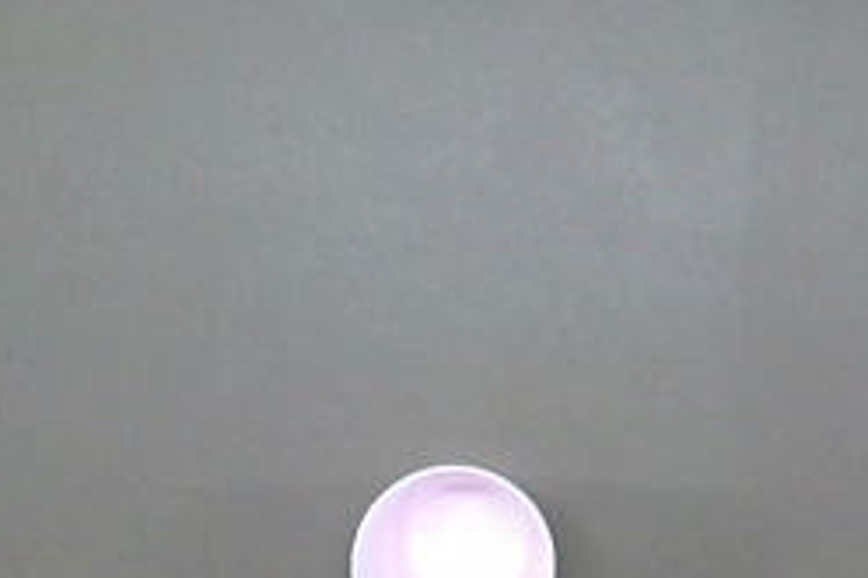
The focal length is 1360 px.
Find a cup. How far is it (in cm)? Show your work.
Pixel: (449, 565)
Edges: (351, 567), (554, 567)
Span in pixels = 554 − 351 = 203 px
Actual span ≈ 8.0 cm
Depth = focal length × actual span / span in pixels = 1360 × 8.0 / 203 = 53.6 cm
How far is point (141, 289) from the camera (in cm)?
58.4
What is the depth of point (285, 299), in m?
0.58
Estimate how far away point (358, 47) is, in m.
0.58
